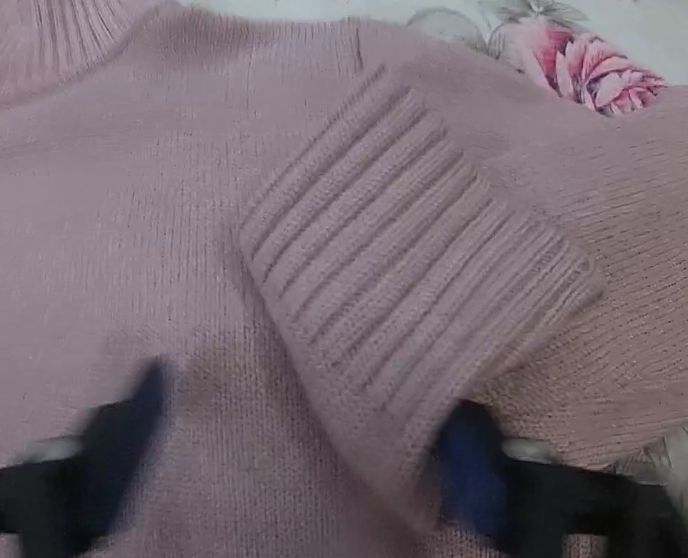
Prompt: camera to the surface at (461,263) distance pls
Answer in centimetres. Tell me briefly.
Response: Measured from the camera, the surface at (461,263) is 10.3cm away.

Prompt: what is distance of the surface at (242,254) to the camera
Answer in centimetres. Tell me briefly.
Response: The z-distance from the camera to the surface at (242,254) is 13.3cm.

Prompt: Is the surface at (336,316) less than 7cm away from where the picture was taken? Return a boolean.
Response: false

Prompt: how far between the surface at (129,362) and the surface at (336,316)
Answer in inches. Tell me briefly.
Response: The actual distance between the surface at (129,362) and the surface at (336,316) is close to 2.6in.

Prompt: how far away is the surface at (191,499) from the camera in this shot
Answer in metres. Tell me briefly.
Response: Relative to the camera, the surface at (191,499) sits at a depth of 0.111m.

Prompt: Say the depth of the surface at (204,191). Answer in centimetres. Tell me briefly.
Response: The distance from the camera to the surface at (204,191) is 14.3cm.

